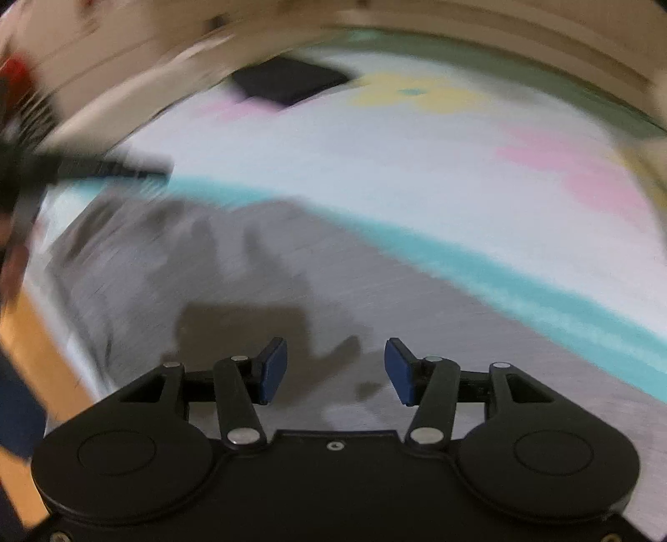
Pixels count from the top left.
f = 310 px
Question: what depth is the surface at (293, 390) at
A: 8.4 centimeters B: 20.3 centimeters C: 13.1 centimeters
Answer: B

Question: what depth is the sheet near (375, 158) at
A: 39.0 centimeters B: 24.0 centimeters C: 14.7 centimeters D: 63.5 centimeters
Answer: A

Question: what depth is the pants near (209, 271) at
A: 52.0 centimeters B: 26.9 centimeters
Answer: B

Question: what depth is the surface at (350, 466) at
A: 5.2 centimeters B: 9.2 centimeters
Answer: A

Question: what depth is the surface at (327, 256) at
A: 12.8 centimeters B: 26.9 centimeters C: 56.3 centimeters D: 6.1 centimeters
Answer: B

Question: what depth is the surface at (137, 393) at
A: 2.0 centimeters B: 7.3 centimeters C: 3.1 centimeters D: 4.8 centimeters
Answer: B

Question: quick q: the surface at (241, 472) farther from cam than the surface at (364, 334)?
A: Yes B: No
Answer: B

